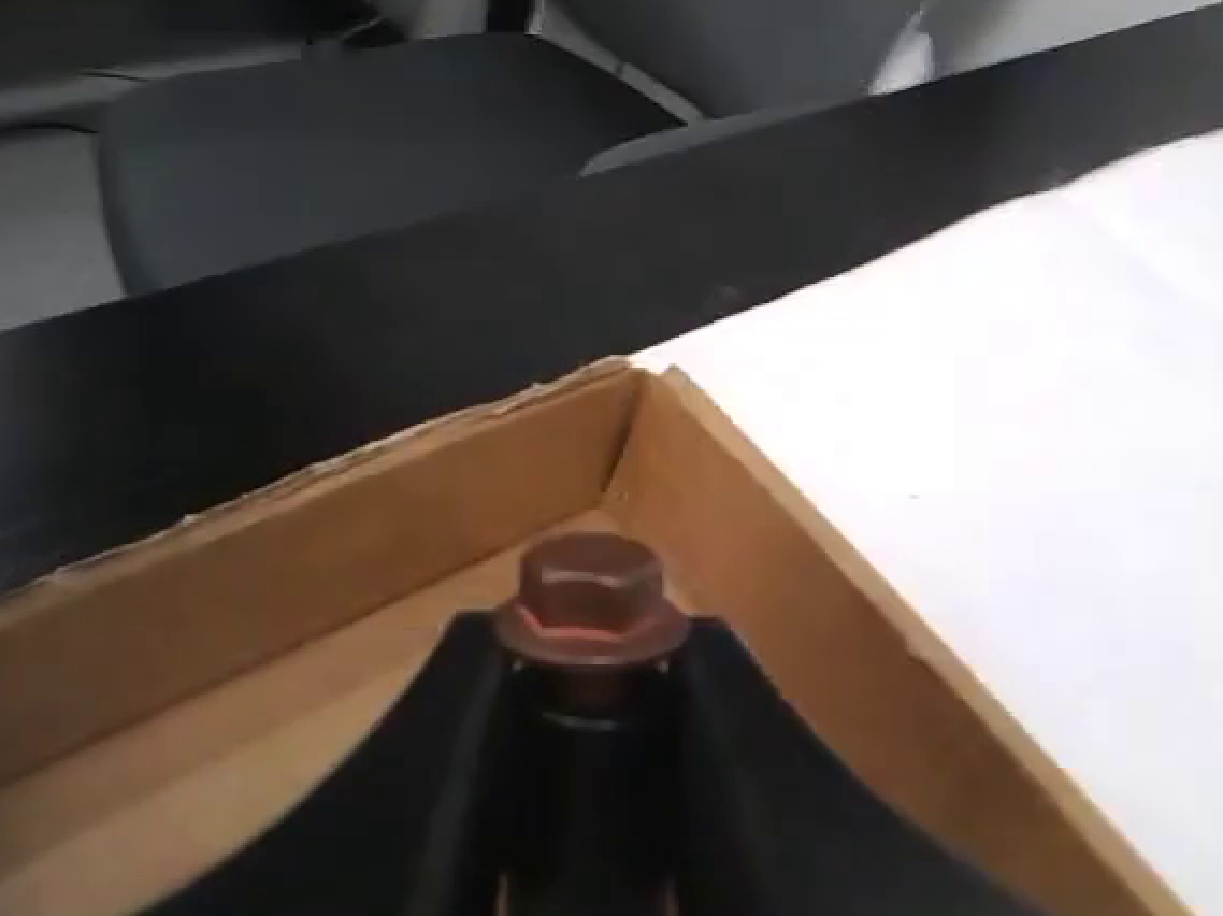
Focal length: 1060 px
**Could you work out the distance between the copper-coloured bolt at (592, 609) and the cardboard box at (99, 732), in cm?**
That's roughly 11.6 centimeters.

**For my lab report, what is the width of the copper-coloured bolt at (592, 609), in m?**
0.016 meters wide.

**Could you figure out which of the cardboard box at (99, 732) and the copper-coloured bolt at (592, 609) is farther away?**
I think the cardboard box.

